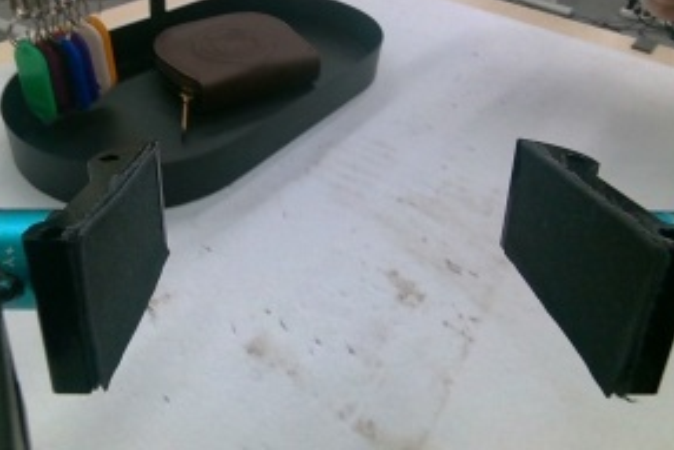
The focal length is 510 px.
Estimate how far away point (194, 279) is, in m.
0.23
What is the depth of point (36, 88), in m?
0.29
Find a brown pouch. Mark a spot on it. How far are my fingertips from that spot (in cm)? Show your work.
Where the fingertips would meet: at (333, 201), depth ≈ 11.4 cm
Brown pouch: at (236, 57), depth ≈ 35.0 cm
Forward = object depth − fingertip depth = 35.0 − 11.4 = 23.6 cm
Right of the fingertips ≈ -4.6 cm
Down from the fingertips ≈ -8.3 cm
Straight-line distance = √(forward² + right² + down²) = √(23.6² + (-4.6)² + (-8.3)²) = 25.4 cm
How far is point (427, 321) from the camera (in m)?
0.23
